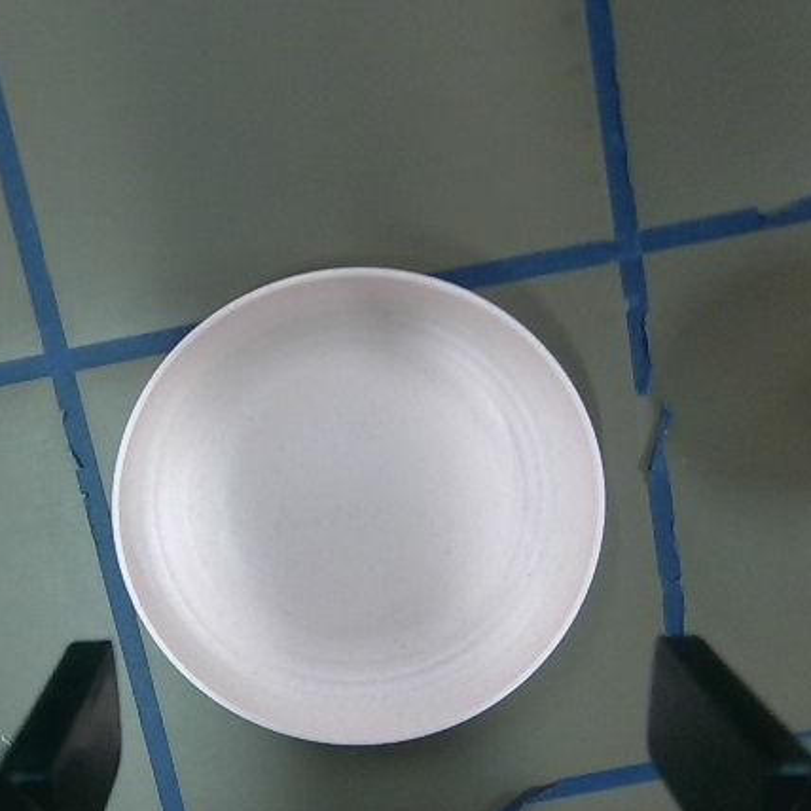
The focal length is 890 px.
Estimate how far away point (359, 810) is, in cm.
41.3
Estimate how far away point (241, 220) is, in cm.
36.2
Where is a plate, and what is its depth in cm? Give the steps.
Location: (360, 497)
Edges: (114, 505), (603, 505)
Span in the image = 603 - 114 = 489 px
Physical span ≈ 19.8 cm
Depth = focal length × physical span / span in the image = 890 × 19.8 / 489 = 36.0 cm
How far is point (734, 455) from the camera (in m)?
0.383
